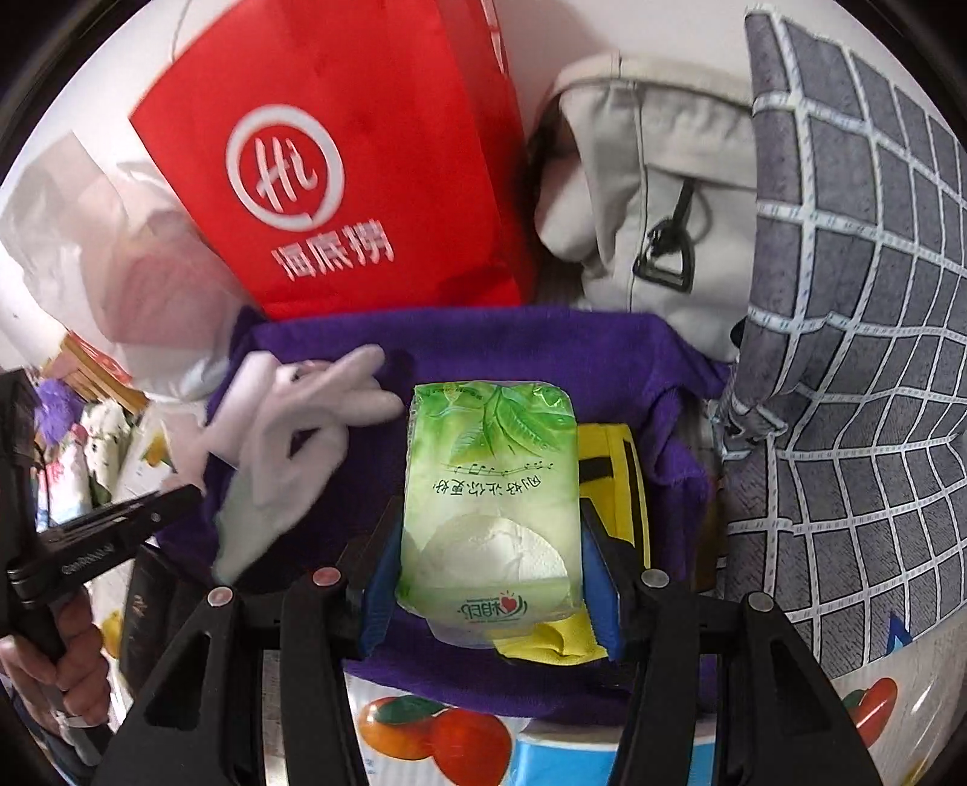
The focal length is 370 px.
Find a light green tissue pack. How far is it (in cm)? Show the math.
Location: (491, 519)
Edges: (404, 513), (579, 513)
Apparent span = 579 - 404 = 175 px
True span ≈ 5.0 cm
Distance from the camera = focal length * true span / apparent span = 370 * 5.0 / 175 = 10.6 cm
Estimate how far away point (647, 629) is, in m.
0.06
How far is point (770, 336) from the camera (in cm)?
11.4
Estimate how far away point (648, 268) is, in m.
0.18
